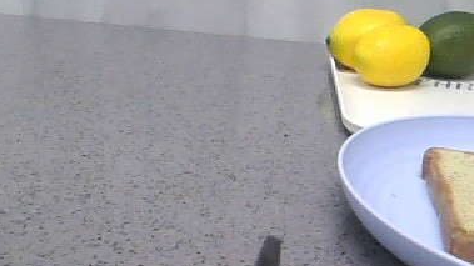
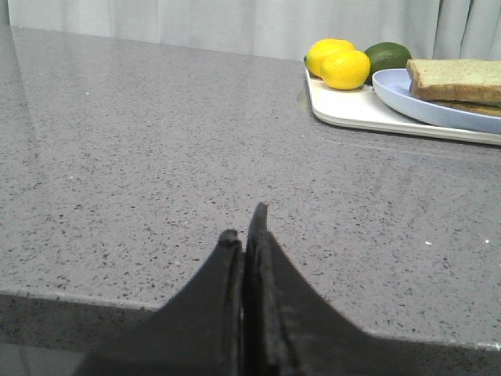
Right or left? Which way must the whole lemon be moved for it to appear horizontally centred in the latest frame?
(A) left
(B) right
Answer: (A) left
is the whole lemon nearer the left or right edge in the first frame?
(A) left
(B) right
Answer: (B) right
